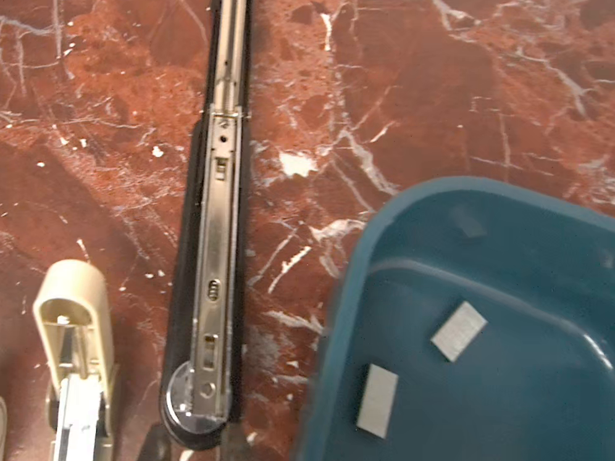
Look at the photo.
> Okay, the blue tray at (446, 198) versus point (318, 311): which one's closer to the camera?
The blue tray at (446, 198).
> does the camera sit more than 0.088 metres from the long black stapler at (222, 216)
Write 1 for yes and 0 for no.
1
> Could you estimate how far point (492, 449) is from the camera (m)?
0.219 metres.
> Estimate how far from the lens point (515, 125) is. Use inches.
11.2 inches.
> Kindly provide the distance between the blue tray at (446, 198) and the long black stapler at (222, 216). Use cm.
9.1 centimetres.
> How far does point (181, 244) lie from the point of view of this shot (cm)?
20.6 centimetres.
